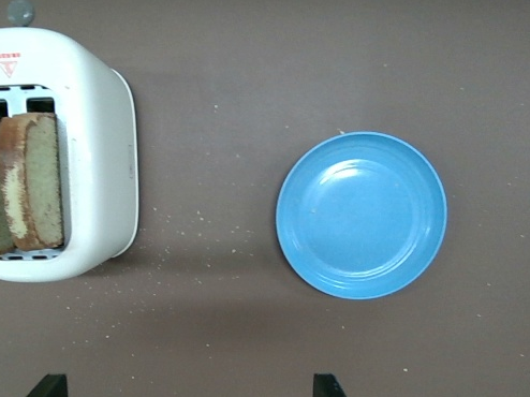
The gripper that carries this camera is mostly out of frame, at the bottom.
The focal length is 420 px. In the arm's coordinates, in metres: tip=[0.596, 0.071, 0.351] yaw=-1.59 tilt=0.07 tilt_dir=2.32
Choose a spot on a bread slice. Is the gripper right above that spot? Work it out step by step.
Bread slice: at (27, 141)
Going straight down, the gripper lands at: (224, 236)
Offset right in the picture ≈ -0.127 m
Offset up in the picture ≈ 0.107 m
Picture right, in the arm's axes = (cos(yaw), sin(yaw)) = (cos(-1.59), sin(-1.59)) = (-0.019, -1.000)
Picture up, in the arm's axes = (-sin(yaw), cos(yaw)) = (1.000, -0.019)
Move = offset right * picture right + offset up * picture up = -0.127 * (-0.019, -1.000) + 0.107 * (1.000, -0.019) = (0.109, 0.125) m
New position = tip + move = (0.596, 0.071) + (0.109, 0.125) = (0.705, 0.196) m
Length of the move = sqrt(0.109^2 + 0.125^2) = 0.166 m
Lined up (within 0.02 m)? 0.166 >= 0.02, so no
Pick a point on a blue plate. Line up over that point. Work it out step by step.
Blue plate: at (361, 205)
Going straight down, the gripper lands at: (224, 236)
Offset right in the picture ≈ 0.166 m
Offset up in the picture ≈ 0.036 m
Picture right, in the arm's axes = (cos(yaw), sin(yaw)) = (cos(-1.59), sin(-1.59)) = (-0.019, -1.000)
Picture up, in the arm's axes = (-sin(yaw), cos(yaw)) = (1.000, -0.019)
Move = offset right * picture right + offset up * picture up = 0.166 * (-0.019, -1.000) + 0.036 * (1.000, -0.019) = (0.033, -0.167) m
New position = tip + move = (0.596, 0.071) + (0.033, -0.167) = (0.629, -0.096) m
Length of the move = sqrt(0.033^2 + (-0.167)^2) = 0.170 m
Lined up already (within 0.02 m)? 0.170 >= 0.02, so no
